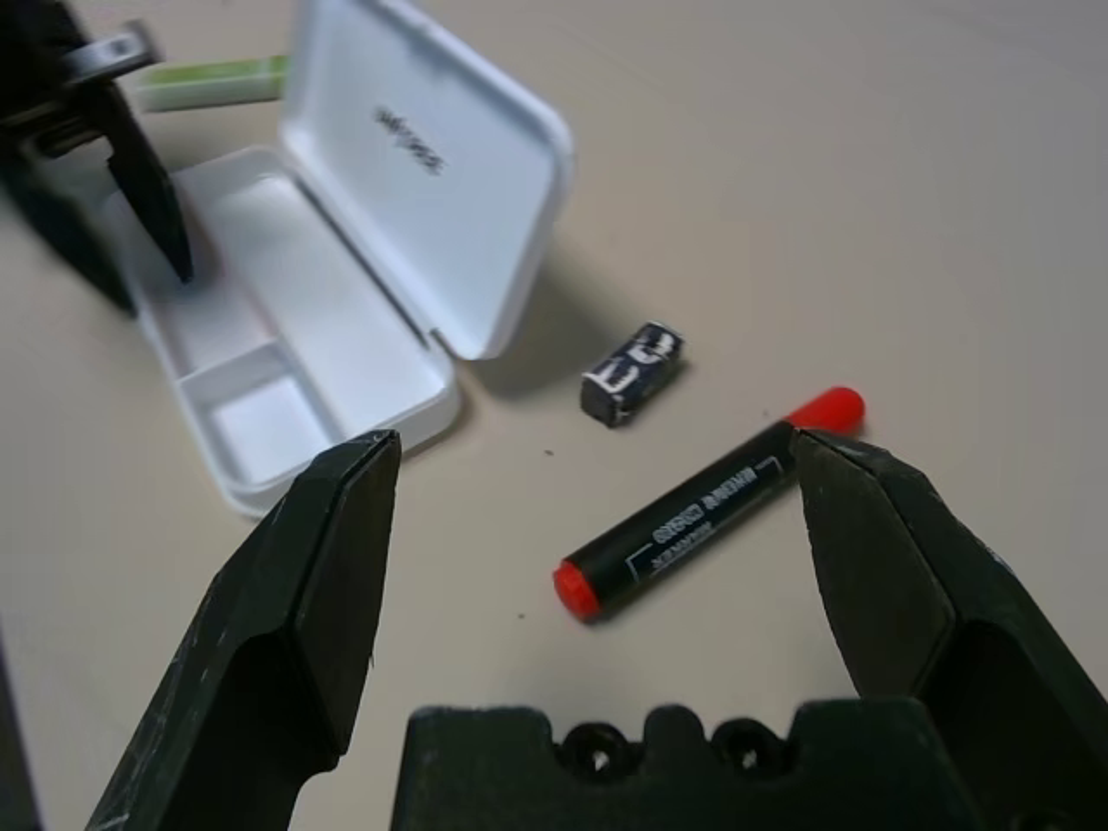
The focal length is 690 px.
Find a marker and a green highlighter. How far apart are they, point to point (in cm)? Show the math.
Marker: pixel (629, 558), depth ≈ 19.7 cm
Green highlighter: pixel (236, 82), depth ≈ 39.3 cm
Gap in the image plane ≈ 31.1 cm
Depth gap = 39.3 - 19.7 = 19.6 cm
Distance = sqrt(gap in the image plane^2 + depth gap^2) = sqrt(31.1^2 + 19.6^2) = 36.8 cm
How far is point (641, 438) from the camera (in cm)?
24.2
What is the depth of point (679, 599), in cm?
20.4
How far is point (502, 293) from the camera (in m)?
0.223
